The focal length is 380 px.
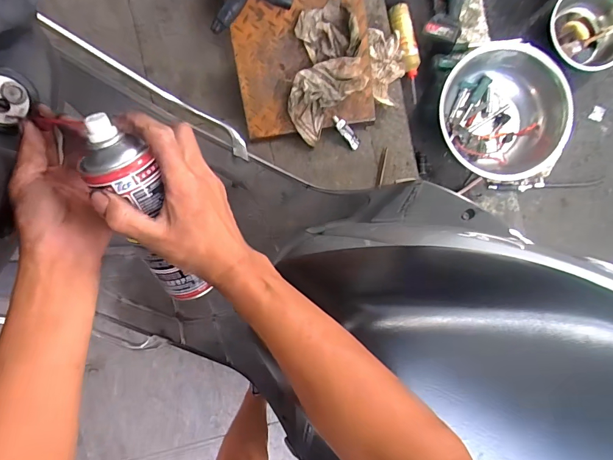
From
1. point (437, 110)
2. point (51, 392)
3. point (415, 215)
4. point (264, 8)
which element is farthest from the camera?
point (437, 110)

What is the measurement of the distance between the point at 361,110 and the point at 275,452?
1.01 m

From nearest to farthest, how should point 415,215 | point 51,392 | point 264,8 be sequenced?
point 51,392
point 415,215
point 264,8

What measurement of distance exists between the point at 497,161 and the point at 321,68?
1.956 feet

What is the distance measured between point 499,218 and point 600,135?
38.1 cm

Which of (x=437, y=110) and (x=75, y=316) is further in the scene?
(x=437, y=110)

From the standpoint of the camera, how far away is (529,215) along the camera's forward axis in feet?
3.76

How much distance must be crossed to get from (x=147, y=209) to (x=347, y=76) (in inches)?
30.77

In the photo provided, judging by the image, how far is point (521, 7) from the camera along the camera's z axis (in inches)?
43.59

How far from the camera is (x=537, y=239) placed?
43.43 inches

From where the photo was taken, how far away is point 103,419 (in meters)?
1.03

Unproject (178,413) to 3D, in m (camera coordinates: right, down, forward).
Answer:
(-0.356, 0.513, 1.053)

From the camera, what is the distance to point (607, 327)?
0.40m

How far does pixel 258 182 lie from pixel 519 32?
0.96m

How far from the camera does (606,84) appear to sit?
1.20 meters

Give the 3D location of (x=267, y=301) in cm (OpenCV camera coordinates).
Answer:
(-3.2, 5.9, 31.2)

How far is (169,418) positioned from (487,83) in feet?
4.32

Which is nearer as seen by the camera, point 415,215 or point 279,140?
point 415,215

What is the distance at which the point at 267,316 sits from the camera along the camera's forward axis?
310mm

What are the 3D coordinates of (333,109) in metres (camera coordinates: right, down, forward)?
(0.073, -0.330, 1.034)

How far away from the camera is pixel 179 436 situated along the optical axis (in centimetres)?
105.3

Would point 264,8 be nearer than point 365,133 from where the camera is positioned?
Yes

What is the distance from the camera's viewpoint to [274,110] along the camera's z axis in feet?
3.32
